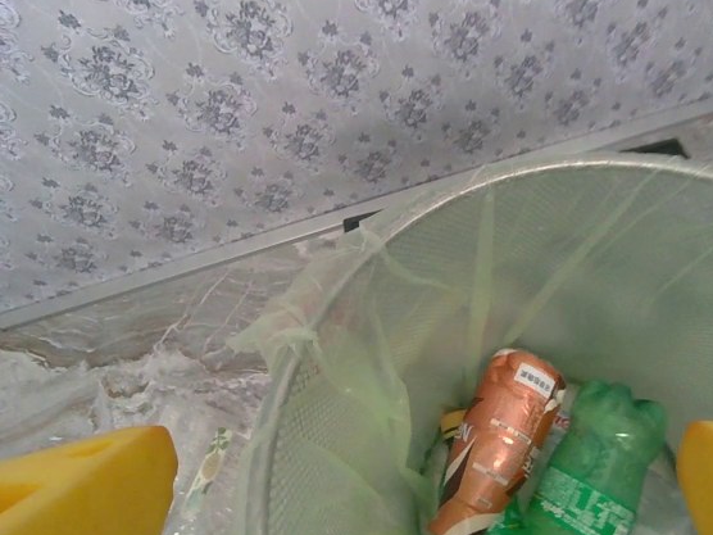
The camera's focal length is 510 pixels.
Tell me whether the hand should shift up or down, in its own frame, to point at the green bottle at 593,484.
down
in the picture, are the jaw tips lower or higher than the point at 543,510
higher
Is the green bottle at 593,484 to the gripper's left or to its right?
right
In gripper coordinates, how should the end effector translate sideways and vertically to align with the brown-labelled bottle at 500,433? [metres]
right by 0.053 m and down by 0.175 m
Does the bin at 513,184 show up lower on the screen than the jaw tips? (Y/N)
N
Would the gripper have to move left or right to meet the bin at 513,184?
right
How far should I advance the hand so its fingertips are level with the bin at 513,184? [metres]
roughly 0.151 m
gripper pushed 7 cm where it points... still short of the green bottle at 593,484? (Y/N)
Y
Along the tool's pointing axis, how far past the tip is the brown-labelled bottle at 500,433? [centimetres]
roughly 18.6 cm
